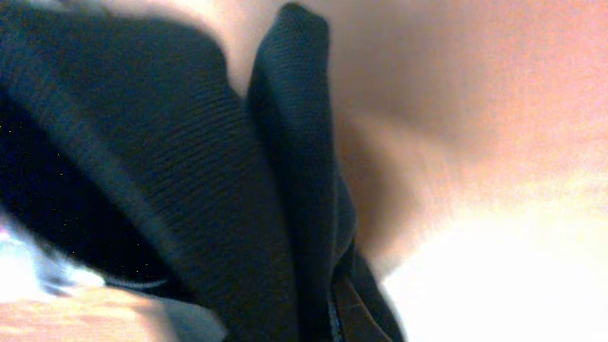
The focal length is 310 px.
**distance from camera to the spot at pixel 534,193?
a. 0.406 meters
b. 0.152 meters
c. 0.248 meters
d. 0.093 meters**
b.

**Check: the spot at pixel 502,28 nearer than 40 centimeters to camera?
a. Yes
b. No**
a.

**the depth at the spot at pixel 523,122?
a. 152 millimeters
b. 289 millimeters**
a.

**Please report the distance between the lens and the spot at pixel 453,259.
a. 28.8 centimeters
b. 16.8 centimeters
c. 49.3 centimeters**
b.

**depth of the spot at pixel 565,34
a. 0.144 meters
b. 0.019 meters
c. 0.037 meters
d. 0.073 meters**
a.

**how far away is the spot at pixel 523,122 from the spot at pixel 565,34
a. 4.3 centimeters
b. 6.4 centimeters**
a.

